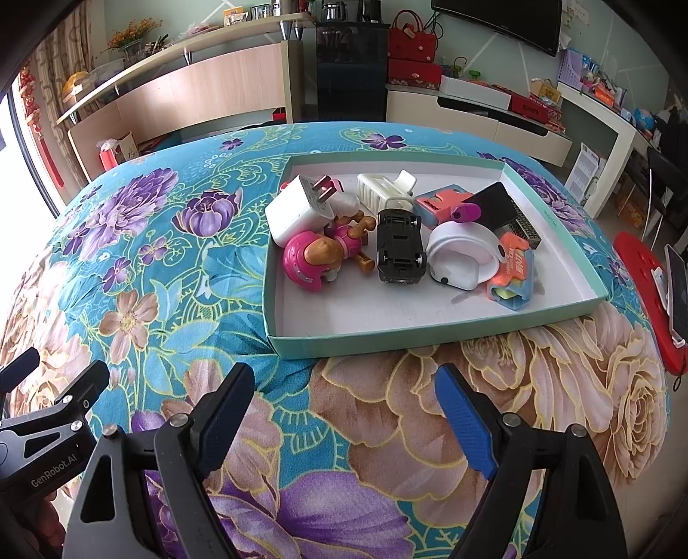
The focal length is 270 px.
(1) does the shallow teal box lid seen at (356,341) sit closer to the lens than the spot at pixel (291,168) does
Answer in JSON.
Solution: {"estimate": true}
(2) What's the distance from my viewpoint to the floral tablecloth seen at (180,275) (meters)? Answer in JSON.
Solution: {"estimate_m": 0.208}
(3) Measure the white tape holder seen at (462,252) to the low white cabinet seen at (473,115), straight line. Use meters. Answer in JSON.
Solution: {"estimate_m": 1.408}
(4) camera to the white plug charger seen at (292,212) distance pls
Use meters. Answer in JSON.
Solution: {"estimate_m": 0.179}
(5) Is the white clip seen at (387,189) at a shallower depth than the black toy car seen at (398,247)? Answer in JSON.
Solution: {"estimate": false}
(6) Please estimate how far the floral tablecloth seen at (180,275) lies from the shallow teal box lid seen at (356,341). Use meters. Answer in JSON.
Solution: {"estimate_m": 0.173}
